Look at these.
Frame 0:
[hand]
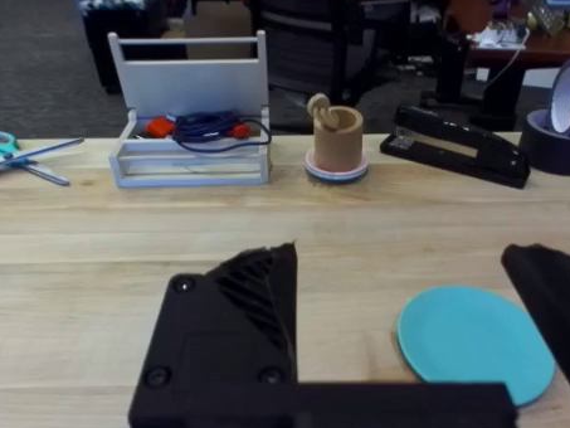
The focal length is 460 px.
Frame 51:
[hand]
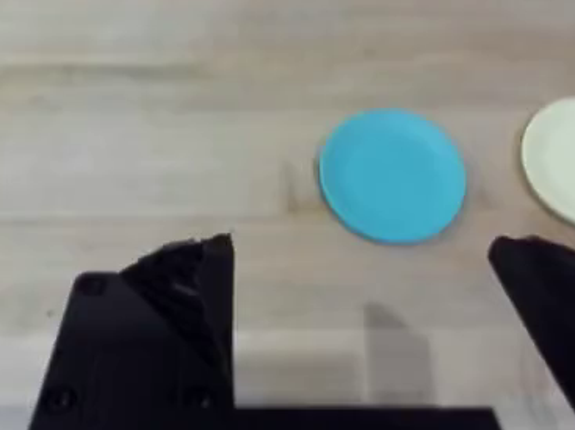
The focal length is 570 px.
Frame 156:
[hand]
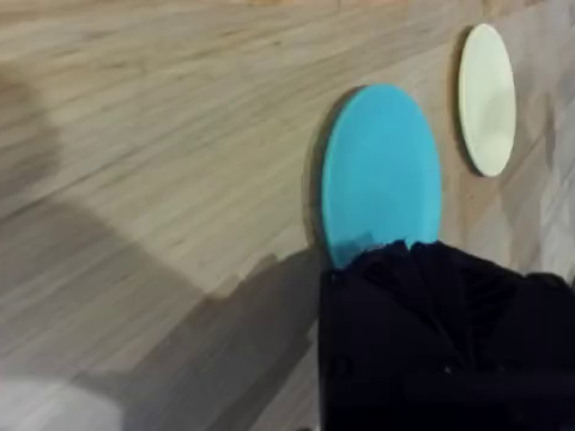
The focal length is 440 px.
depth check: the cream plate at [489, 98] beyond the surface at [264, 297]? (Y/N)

Y

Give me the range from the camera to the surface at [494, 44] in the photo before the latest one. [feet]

Its depth is about 1.7 ft.

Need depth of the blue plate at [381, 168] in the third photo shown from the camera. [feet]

The camera is 0.7 ft from the blue plate at [381, 168] in the third photo shown.

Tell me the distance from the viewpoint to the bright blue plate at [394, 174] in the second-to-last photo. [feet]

I'd estimate 1.5 ft.

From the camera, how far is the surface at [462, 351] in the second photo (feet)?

It's 1.4 ft away.

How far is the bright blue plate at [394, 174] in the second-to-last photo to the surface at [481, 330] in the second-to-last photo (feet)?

Around 0.4 ft.

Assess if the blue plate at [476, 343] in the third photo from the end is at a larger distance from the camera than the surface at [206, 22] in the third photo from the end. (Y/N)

N

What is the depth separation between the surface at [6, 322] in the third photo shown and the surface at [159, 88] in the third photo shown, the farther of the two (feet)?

Approximately 0.1 ft.

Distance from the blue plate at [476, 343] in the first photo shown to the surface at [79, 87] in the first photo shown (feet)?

They're about 11.7 ft apart.

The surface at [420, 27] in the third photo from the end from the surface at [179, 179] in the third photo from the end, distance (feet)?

Somewhere around 9.9 ft.

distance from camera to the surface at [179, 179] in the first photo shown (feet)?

About 1.8 ft from the camera.

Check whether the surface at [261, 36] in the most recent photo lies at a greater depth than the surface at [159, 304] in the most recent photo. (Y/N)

Y

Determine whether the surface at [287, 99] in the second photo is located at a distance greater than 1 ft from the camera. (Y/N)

Y

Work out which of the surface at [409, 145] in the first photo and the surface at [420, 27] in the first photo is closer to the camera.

It's the surface at [409, 145] in the first photo.

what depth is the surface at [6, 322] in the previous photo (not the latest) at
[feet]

Somewhere near 1.3 ft.

